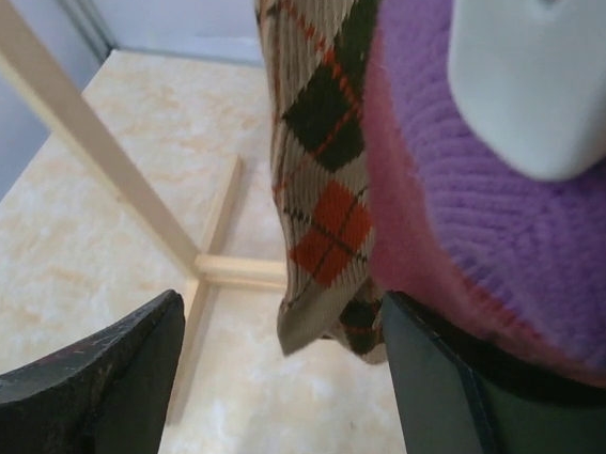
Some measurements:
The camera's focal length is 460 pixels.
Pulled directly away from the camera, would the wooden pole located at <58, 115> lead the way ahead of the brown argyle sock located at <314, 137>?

yes

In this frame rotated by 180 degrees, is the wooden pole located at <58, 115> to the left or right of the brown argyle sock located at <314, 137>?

right

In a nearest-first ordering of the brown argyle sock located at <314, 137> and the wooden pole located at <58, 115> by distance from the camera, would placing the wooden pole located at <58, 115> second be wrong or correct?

correct

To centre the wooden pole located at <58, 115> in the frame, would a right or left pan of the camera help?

left

